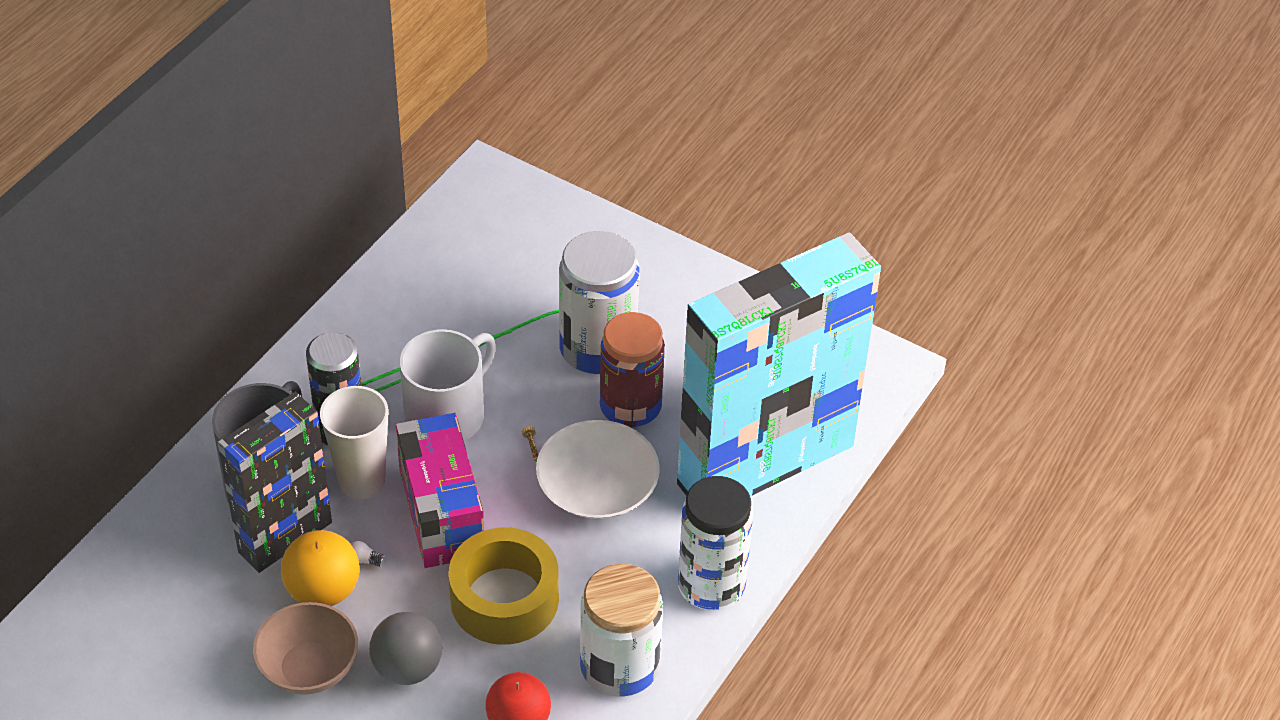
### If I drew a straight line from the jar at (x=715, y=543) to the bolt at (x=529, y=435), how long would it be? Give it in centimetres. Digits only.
31

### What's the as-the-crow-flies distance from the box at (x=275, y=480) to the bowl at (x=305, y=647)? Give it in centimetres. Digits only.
17

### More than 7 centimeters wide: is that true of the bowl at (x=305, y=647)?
Yes

